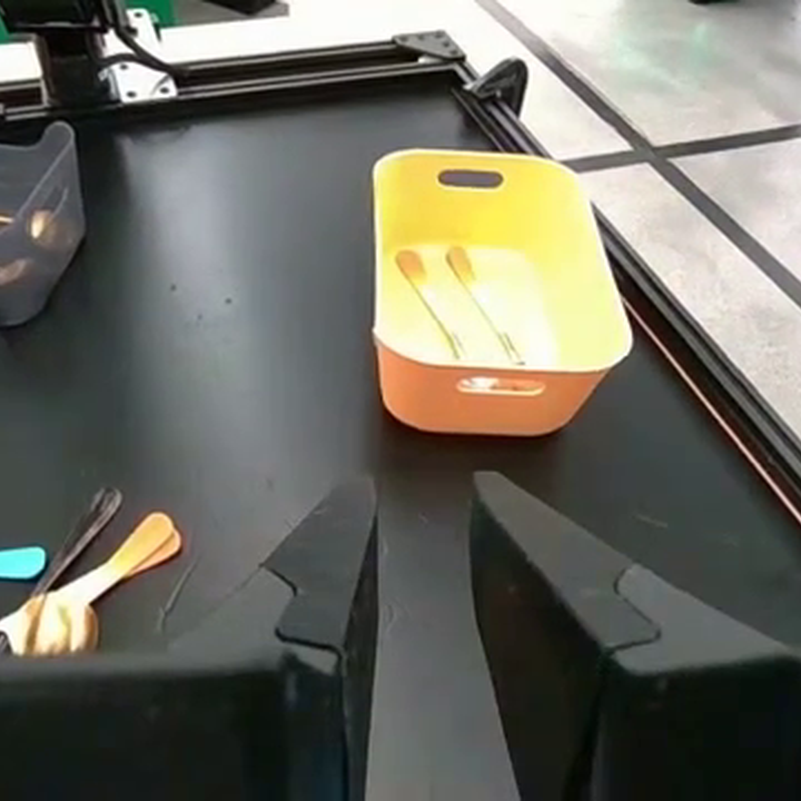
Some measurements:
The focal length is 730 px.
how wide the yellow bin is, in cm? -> About 16.7 cm across.
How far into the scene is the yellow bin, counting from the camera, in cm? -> Roughly 51.3 cm.
